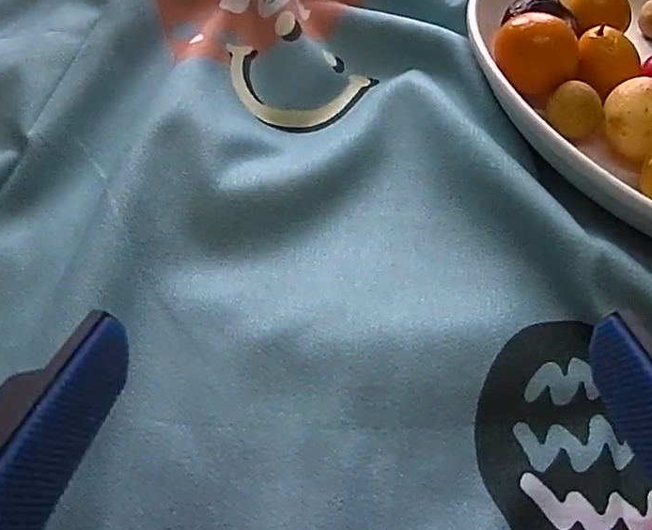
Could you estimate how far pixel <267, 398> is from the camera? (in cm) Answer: 17.2 cm
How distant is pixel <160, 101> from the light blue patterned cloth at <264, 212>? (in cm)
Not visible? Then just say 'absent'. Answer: 6.2 cm
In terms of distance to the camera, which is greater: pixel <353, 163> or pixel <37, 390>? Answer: pixel <353, 163>
